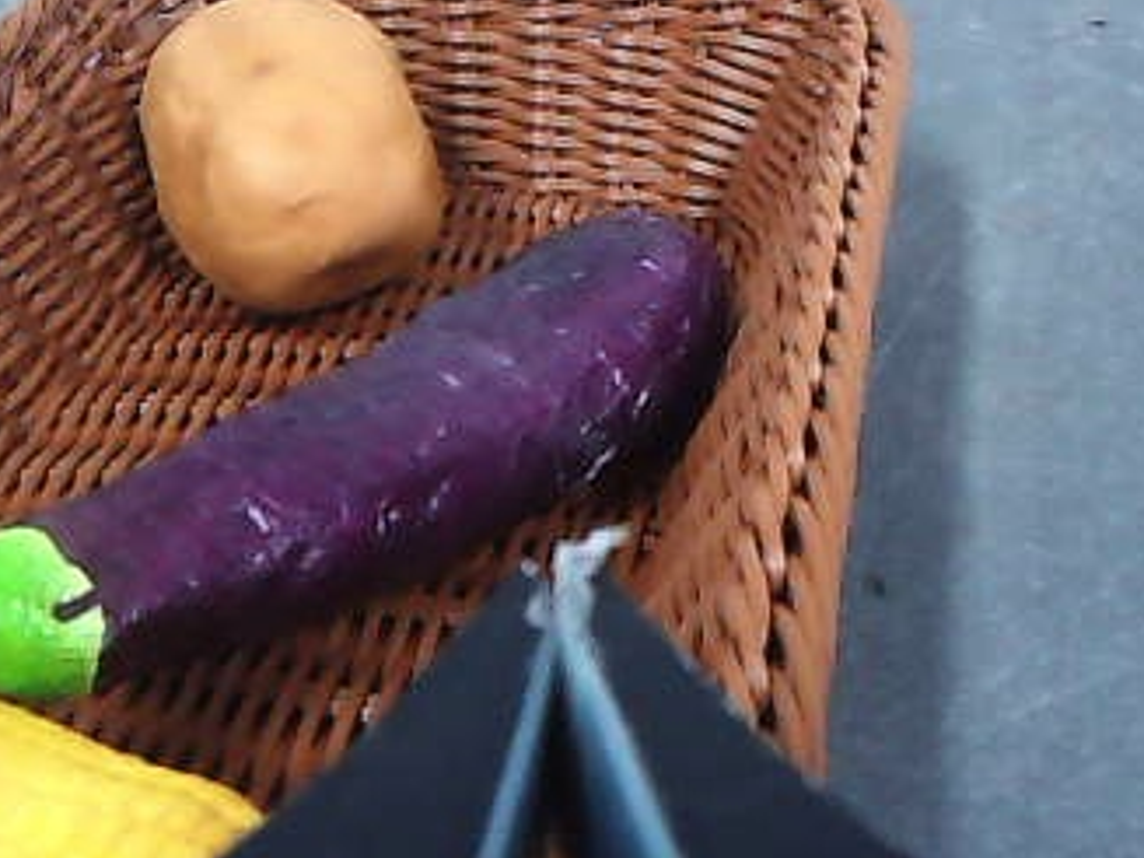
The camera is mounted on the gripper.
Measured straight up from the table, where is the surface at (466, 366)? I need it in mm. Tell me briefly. Relative to the table, the height of the surface at (466, 366) is 52 mm.
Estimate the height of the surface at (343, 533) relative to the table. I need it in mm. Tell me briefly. Relative to the table, the height of the surface at (343, 533) is 47 mm.
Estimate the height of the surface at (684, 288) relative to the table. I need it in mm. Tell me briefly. The surface at (684, 288) is 45 mm above the table.
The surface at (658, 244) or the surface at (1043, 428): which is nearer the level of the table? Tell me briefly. The one that's lower is the surface at (1043, 428).
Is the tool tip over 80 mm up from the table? yes
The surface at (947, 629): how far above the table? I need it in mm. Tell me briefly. Relative to the table, the height of the surface at (947, 629) is 0 mm.
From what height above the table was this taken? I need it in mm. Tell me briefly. The lens's height over the table is 215 mm.
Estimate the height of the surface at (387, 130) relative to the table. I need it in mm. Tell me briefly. Relative to the table, the height of the surface at (387, 130) is 59 mm.
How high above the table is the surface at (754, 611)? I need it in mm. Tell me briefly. Relative to the table, the height of the surface at (754, 611) is 64 mm.
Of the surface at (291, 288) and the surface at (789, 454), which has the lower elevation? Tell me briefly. Of the surface at (291, 288) and the surface at (789, 454), the surface at (291, 288) is lower.
